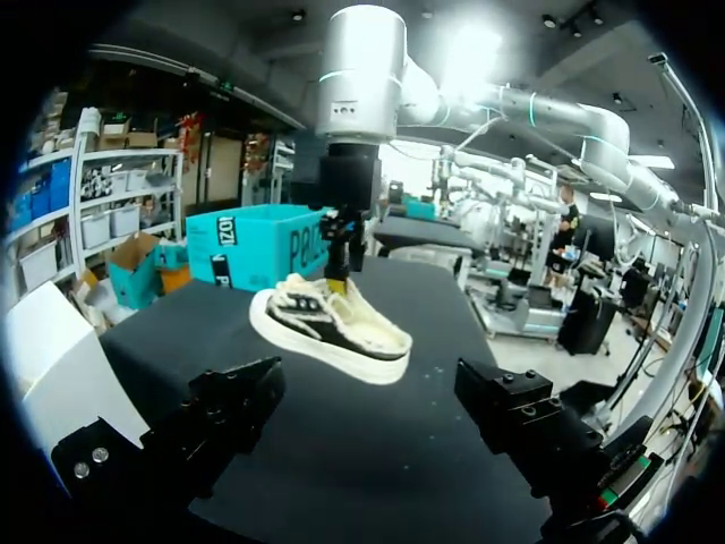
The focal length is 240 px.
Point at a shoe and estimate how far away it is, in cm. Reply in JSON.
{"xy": [315, 322], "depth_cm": 29.0}
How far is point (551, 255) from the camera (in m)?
1.958
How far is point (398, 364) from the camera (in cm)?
28.0
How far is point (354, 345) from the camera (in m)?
0.281
